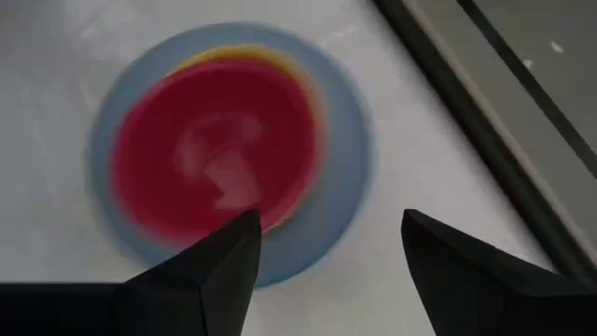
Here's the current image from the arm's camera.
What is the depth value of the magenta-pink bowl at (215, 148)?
7.3 inches
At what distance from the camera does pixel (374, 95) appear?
10.6 inches
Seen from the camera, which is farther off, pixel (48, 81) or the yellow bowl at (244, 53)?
pixel (48, 81)
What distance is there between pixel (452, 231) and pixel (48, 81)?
13.4 inches
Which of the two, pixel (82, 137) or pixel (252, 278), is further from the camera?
pixel (82, 137)
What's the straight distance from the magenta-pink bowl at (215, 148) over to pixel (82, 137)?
6.0 inches
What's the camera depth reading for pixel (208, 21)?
11.5 inches
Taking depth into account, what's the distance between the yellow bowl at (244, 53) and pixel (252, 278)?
5.6 inches
